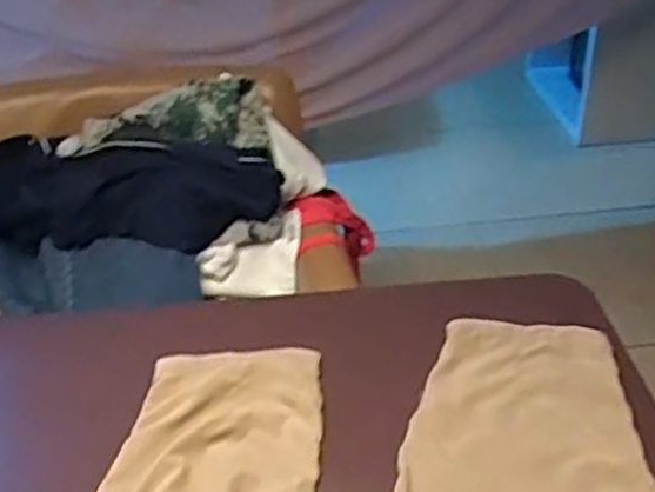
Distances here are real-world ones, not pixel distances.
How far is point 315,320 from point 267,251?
35.5 centimetres

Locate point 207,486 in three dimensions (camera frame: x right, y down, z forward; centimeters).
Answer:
(-10.1, 20.3, 69.8)

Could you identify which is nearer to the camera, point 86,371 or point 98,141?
point 86,371

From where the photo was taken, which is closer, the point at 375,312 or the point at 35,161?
the point at 375,312

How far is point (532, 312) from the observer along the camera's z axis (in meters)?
0.883

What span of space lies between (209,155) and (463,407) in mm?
629

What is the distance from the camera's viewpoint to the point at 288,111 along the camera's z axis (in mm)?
1363

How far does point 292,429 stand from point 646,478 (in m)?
0.305

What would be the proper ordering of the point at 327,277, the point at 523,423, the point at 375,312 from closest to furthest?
the point at 523,423
the point at 375,312
the point at 327,277

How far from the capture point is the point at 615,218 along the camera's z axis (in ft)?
8.709

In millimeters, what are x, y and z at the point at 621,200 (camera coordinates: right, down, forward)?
(980, -151, 2741)

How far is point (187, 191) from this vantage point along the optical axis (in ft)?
4.075

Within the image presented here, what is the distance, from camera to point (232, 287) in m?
1.262

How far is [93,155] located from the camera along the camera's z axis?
52.11 inches

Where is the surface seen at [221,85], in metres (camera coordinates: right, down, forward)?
(-0.162, -0.246, 1.263)

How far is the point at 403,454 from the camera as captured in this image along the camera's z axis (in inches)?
27.81

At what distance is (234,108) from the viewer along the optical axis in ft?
4.126

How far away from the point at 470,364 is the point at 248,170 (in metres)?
0.575

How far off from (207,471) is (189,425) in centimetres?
5.8

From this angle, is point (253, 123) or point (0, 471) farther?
point (253, 123)

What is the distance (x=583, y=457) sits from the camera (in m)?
0.710

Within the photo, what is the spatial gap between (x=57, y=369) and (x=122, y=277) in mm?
227

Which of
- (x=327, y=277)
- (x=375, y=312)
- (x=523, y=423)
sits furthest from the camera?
(x=327, y=277)
